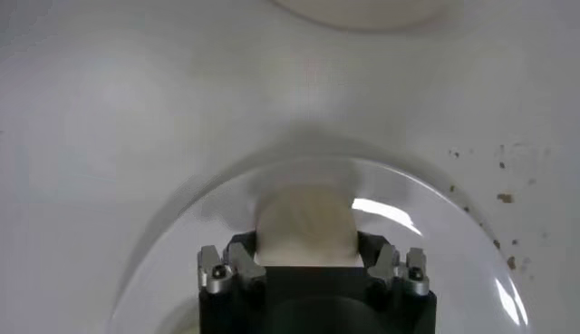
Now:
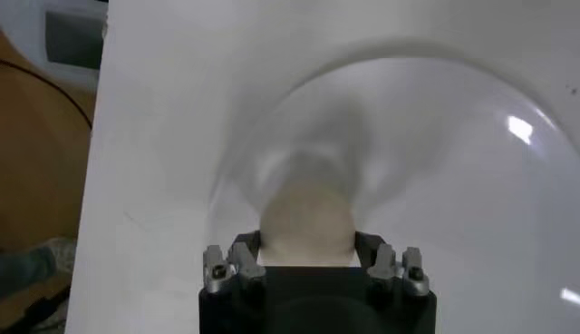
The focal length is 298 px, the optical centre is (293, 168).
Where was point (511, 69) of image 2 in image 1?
[398, 142]
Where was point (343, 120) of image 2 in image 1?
[244, 227]
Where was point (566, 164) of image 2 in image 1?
[471, 225]
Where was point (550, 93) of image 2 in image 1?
[439, 158]
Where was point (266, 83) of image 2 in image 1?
[159, 203]
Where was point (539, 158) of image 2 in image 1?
[446, 224]
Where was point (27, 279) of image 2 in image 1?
out of view
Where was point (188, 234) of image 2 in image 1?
out of view
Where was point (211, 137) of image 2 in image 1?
[105, 273]
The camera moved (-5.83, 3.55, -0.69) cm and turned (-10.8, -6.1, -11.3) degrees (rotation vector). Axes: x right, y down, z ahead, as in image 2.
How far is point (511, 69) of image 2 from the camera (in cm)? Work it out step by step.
Same point in image 1: (398, 142)
Lens distortion: small
Without the rotation = (398, 142) rotated by (10.8, 6.1, 11.3) degrees = (448, 108)
Shift in x = 448 − 511 = -63 px
Pixels from centre = 448 − 293 = 155 px
Depth = (focal length × move right − pixels from centre × move ahead) ÷ shift = (298 × (-5.83) − 155 × (-0.69)) ÷ (-63) = (-1737.34 − (-106.95)) ÷ (-63) = -1630.39 ÷ (-63) = 25.9 cm
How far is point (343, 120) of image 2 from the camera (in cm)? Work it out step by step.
Same point in image 1: (244, 227)
Lens distortion: small
Without the rotation = (244, 227) rotated by (10.8, 6.1, 11.3) degrees = (272, 163)
Shift in x = 272 − 343 = -71 px
Pixels from centre = 272 − 293 = -21 px
Depth = (focal length × move right − pixels from centre × move ahead) ÷ shift = (298 × (-5.83) − (-21) × (-0.69)) ÷ (-71) = (-1737.34 − 14.49) ÷ (-71) = -1751.83 ÷ (-71) = 24.7 cm
